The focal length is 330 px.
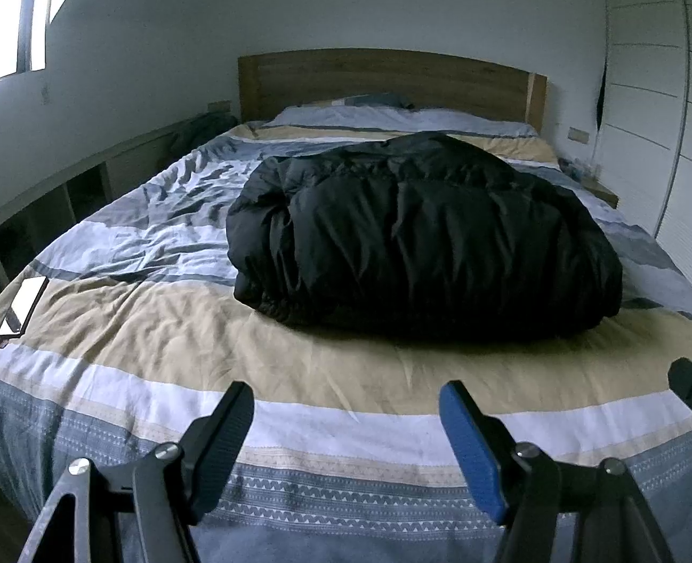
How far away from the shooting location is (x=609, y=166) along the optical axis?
1.560 meters

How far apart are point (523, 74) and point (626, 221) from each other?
4.150 feet

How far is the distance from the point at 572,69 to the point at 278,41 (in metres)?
1.879

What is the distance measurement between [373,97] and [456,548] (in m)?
1.970

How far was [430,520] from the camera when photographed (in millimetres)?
198

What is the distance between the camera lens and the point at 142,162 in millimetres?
1598

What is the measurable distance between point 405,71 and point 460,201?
1.739m

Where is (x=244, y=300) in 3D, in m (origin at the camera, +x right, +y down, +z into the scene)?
(-0.136, 0.024, 0.428)

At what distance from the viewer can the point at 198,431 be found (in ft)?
0.266

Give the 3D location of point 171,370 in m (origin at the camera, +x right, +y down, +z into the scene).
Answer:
(-0.210, 0.104, 0.348)

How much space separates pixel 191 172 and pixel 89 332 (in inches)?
31.57

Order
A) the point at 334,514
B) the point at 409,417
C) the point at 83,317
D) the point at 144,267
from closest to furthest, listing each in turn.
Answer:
the point at 334,514, the point at 409,417, the point at 83,317, the point at 144,267

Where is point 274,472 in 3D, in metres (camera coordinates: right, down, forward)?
(-0.060, 0.156, 0.235)

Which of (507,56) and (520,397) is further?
(507,56)

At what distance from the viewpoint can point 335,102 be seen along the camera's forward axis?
5.686ft

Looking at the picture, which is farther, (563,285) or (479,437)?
(563,285)

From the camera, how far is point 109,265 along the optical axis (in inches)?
21.72

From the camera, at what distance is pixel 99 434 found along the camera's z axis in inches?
10.05

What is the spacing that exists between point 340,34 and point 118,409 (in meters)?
2.080

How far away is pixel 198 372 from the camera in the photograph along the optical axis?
0.343 metres

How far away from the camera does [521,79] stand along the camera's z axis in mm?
1530

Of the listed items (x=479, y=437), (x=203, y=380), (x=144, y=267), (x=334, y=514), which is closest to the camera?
(x=479, y=437)

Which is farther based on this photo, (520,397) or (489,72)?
(489,72)
